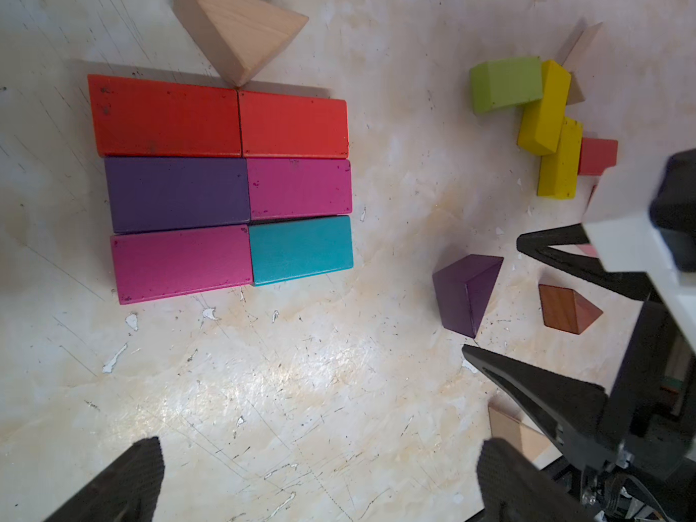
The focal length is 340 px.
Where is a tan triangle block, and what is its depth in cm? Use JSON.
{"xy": [239, 30], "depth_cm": 14.4}
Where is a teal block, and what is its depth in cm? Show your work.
Position in the image: (297, 248)
Edge pixels: (298, 220), (304, 276)
Size in pixels = sqrt((304 - 298)**2 + (276 - 220)**2) = 56 px
Real size ~ 2.9 cm
Depth = focal length * real size / size in pixels = 340 * 2.9 / 56 = 17.6 cm
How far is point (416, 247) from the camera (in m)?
0.239
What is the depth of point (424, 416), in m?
0.260
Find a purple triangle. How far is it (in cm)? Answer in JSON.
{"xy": [465, 279], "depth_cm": 22.8}
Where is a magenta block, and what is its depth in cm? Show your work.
Position in the image: (172, 263)
Edge pixels: (178, 230), (186, 293)
Size in pixels = sqrt((186 - 178)**2 + (293 - 230)**2) = 64 px
Real size ~ 2.8 cm
Depth = focal length * real size / size in pixels = 340 * 2.8 / 64 = 14.9 cm
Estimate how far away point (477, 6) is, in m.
0.241
